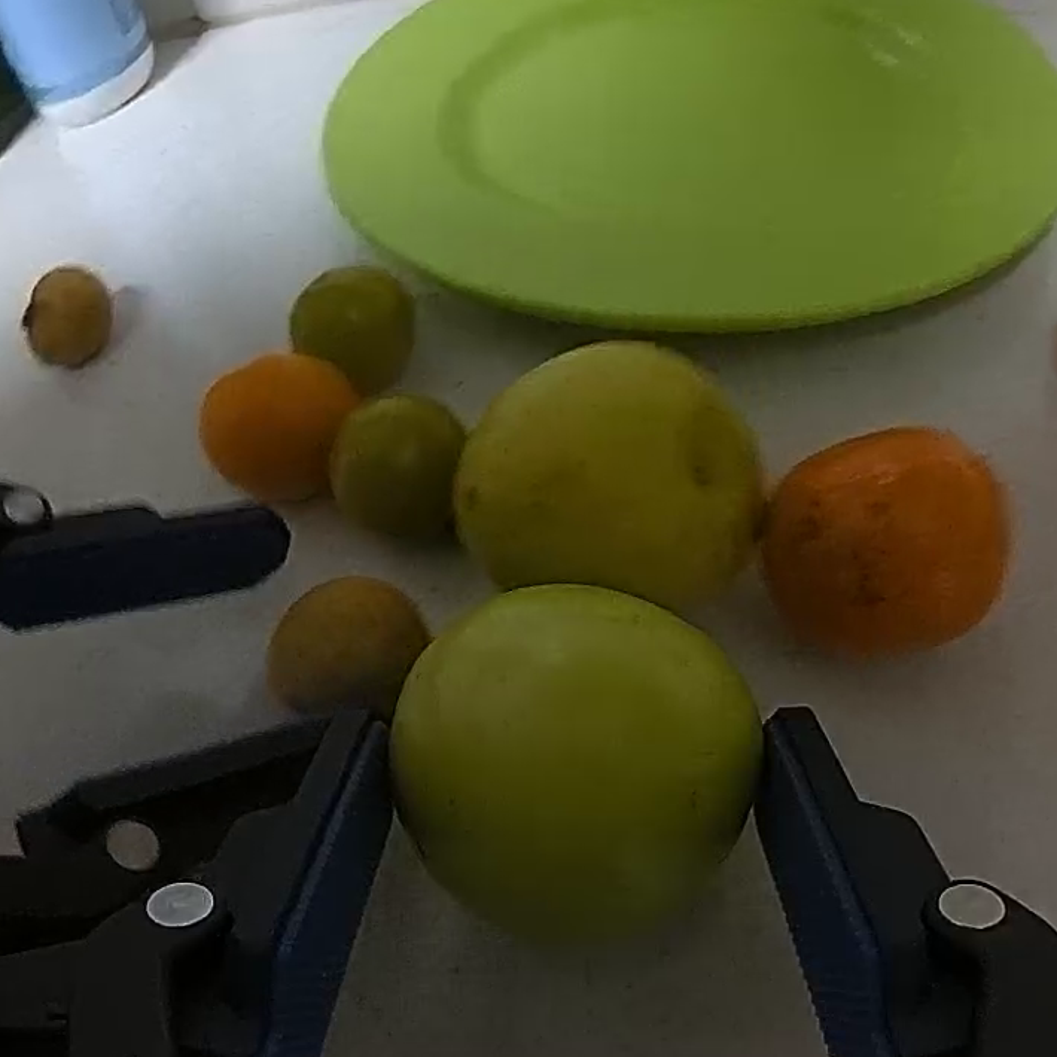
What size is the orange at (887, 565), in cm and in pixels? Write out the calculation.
Actual size: about 3.5 cm
Endpoints: (869, 435), (900, 653)
Size in pixels = sqrt((900 - 869)^2 + (653 - 435)^2) = 220 px
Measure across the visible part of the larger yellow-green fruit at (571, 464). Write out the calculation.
Actual size: about 4.9 cm
Endpoints: (465, 451), (763, 489)
Size in pixels = sqrt((763 - 465)^2 + (489 - 451)^2) = 300 px
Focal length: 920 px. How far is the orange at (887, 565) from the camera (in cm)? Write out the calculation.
Distance = focal length * actual size / size in pixels = 920 * 3.5 / 220 = 14.6 cm
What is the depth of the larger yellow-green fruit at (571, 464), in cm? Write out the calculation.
Distance = focal length * actual size / size in pixels = 920 * 4.9 / 300 = 15.0 cm
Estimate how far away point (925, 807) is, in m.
0.141
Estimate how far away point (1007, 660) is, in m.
0.155
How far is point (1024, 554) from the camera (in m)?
0.167
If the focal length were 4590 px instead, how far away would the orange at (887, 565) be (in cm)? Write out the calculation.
Distance = focal length * actual size / size in pixels = 4590 * 3.5 / 220 = 73.0 cm
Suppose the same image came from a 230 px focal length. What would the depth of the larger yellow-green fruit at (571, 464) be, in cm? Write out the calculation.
Distance = focal length * actual size / size in pixels = 230 * 4.9 / 300 = 3.8 cm
